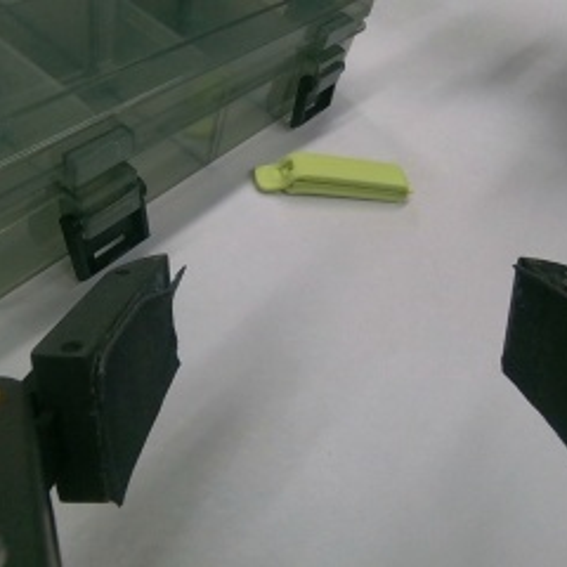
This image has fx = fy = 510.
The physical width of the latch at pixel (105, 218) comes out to 2.6 centimetres.
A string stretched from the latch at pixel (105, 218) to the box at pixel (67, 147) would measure 2.3 centimetres.
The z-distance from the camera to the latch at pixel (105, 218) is 14.5 centimetres.
